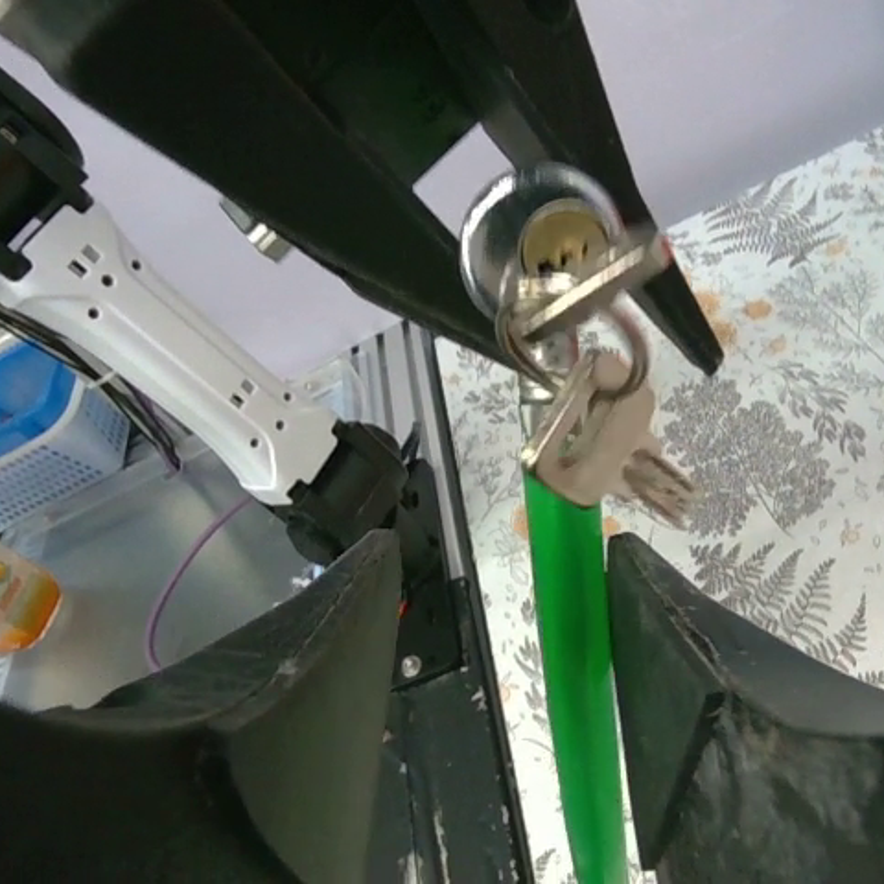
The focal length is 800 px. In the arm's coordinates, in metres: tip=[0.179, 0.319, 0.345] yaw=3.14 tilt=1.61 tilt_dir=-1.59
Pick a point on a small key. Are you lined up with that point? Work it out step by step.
Small key: pixel (610, 461)
Spot straight below the gripper: below the image
Offset right in the image ≈ 0.029 m
Offset up in the image ≈ -0.008 m, after correcting for the viewing angle (in raw pixels, the point is above the landing spot)
Image right, in the arm's axes = (cos(yaw), sin(yaw)) = (cos(3.14), sin(3.14)) = (-1.000, 0.002)
Image up, in the arm's axes = (-sin(yaw), cos(yaw)) = (-0.002, -1.000)
Move = offset right * image right + offset up * image up = 0.029 * (-1.000, 0.002) + (-0.008) * (-0.002, -1.000) = (-0.029, 0.008) m
New position = tip + move = (0.179, 0.319) + (-0.029, 0.008) = (0.150, 0.327) m
Length of the move = sqrt((-0.029)^2 + 0.008^2) = 0.030 m
Lined up (within 0.02 m)? 0.030 >= 0.02, so no
